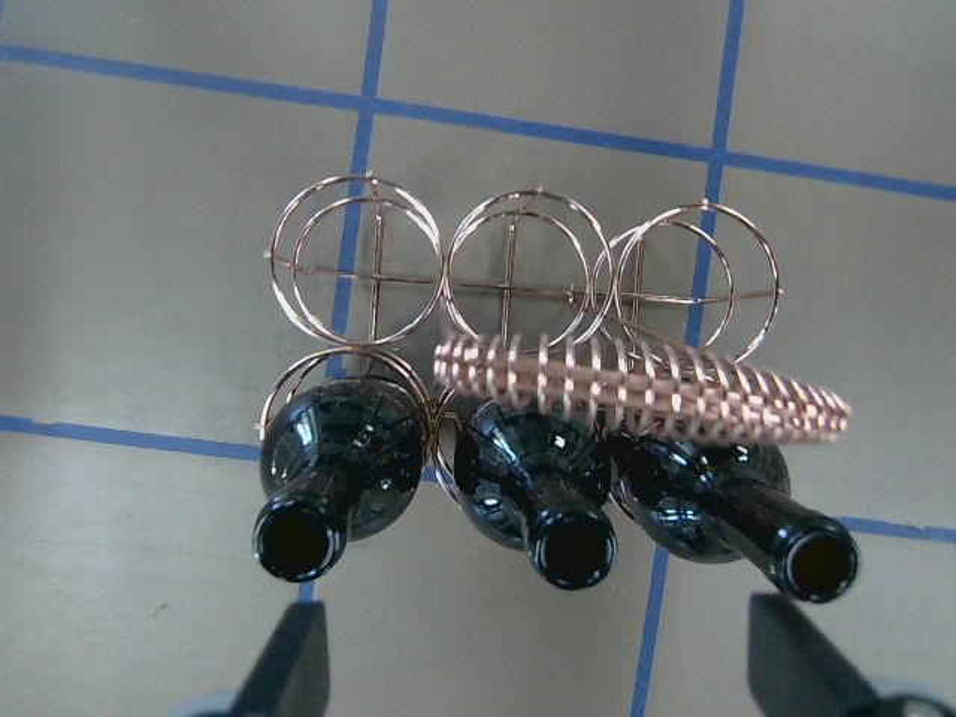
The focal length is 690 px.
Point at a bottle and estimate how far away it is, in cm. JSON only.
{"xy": [344, 447], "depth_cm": 26.6}
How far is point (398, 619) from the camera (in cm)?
47.2
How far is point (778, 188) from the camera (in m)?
0.47
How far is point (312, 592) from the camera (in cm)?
46.8
